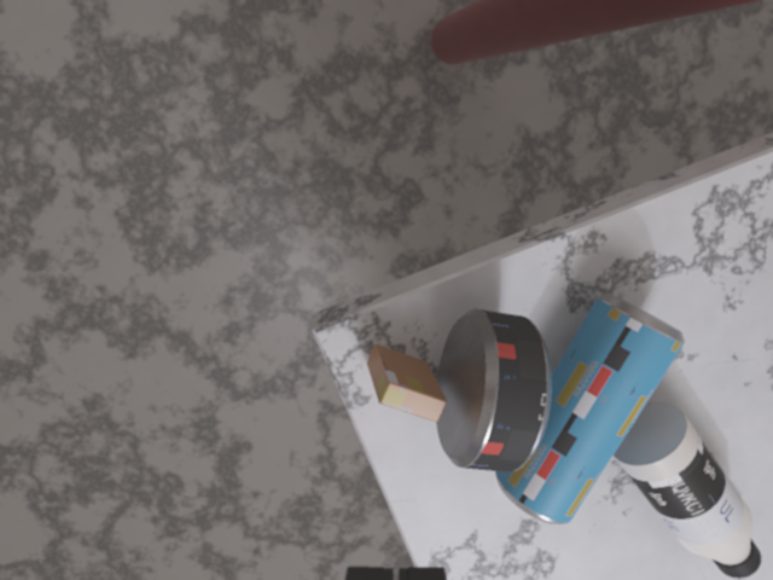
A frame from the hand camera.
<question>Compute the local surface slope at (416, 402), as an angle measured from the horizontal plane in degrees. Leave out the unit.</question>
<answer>0</answer>
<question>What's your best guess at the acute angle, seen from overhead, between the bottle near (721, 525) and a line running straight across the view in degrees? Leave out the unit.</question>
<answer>52</answer>
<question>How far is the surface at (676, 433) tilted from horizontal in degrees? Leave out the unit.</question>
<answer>90</answer>
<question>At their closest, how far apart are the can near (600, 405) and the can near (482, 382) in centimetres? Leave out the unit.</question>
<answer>1.8</answer>
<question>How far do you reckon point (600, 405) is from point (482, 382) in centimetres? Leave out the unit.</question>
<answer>8.5</answer>
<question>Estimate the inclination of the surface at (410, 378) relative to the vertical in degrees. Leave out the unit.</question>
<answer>0</answer>
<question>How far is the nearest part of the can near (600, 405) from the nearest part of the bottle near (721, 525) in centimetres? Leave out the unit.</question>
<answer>1.1</answer>
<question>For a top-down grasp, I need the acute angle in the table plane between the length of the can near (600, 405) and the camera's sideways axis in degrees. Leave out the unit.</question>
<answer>63</answer>
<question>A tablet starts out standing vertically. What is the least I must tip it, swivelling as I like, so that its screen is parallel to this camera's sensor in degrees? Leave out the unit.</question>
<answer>71</answer>
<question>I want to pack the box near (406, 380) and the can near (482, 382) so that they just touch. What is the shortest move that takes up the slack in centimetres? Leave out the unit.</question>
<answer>0.7</answer>
